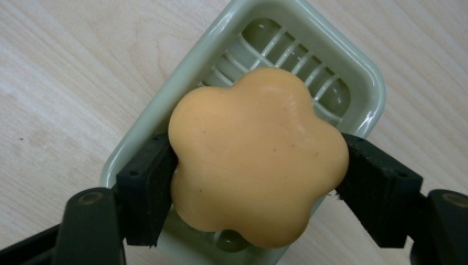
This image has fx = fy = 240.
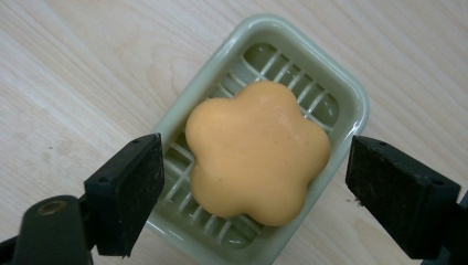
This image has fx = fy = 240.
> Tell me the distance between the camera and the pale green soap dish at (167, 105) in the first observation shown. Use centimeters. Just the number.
9.7
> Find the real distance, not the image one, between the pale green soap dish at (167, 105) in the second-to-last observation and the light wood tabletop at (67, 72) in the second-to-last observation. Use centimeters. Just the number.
6.4
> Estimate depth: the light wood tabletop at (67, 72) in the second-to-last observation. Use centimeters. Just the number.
11.9
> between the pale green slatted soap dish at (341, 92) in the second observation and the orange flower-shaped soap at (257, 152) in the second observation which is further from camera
pale green slatted soap dish
